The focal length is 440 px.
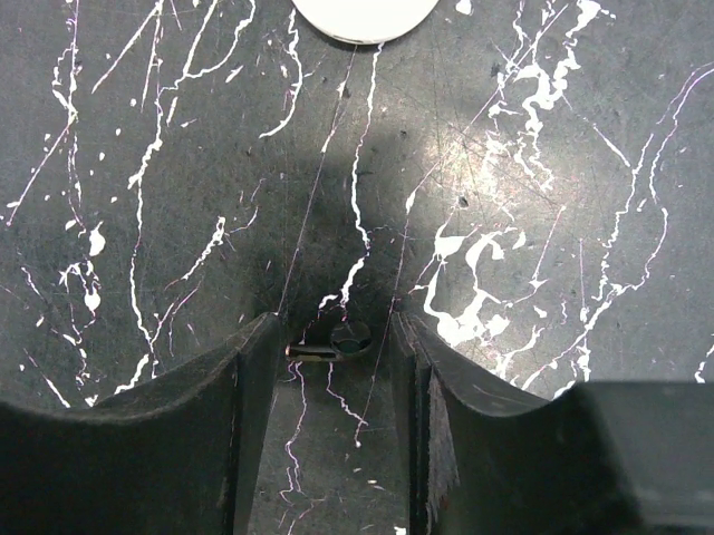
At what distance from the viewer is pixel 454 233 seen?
0.15m

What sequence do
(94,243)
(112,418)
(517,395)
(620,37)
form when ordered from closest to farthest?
(112,418) → (517,395) → (620,37) → (94,243)

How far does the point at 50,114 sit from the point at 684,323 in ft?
0.75

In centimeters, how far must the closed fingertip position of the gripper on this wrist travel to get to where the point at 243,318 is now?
3.5

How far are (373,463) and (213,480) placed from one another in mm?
107

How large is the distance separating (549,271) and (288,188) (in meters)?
0.09

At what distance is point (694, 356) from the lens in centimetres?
15.4

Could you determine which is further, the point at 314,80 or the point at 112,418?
the point at 314,80

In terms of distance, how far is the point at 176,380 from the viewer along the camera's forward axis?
3.37 inches

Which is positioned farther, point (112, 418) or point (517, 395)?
point (517, 395)

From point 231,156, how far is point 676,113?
14.3 centimetres

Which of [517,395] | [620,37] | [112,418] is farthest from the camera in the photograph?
[620,37]

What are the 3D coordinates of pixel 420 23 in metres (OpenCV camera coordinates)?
(0.019, -0.077, 0.135)

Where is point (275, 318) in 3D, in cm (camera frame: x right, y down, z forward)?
(-2.6, 1.5, 13.9)

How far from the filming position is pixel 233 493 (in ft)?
0.29

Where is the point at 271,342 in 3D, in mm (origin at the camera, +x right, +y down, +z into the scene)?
(-26, 22, 134)

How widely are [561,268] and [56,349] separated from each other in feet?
0.62

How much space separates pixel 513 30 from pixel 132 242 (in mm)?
145

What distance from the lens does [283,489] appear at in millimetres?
176

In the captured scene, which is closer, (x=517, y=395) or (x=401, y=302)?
(x=517, y=395)

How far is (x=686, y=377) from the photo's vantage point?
0.511ft

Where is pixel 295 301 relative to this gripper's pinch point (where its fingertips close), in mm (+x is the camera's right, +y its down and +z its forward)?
(-14, -6, 8)

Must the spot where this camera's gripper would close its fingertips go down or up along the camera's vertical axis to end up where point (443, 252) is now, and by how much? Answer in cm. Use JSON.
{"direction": "up", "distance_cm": 2.3}

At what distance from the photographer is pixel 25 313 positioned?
0.540ft

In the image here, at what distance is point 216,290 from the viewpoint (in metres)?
0.16

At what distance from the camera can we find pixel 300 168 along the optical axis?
5.78 inches

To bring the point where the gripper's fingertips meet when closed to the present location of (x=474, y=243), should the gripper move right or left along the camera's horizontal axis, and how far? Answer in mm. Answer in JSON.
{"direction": "right", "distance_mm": 48}
